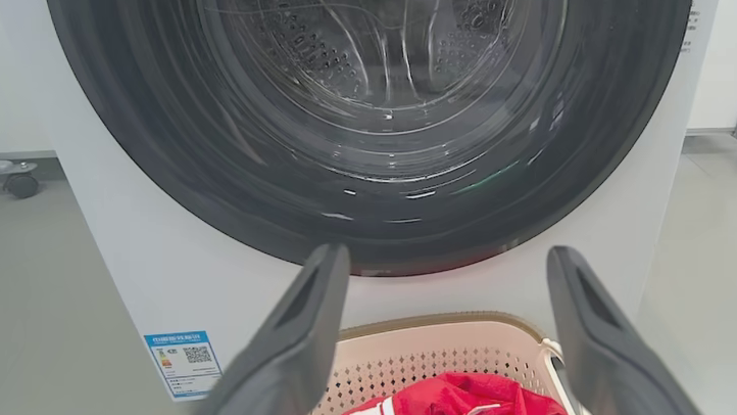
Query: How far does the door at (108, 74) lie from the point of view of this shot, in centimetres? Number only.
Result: 39.1
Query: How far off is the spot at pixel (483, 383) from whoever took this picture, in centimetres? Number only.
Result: 49.0
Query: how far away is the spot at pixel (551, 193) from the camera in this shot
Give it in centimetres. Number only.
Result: 42.8
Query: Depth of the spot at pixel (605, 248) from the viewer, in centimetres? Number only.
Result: 51.8
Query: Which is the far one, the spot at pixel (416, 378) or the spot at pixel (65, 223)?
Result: spot at pixel (65, 223)
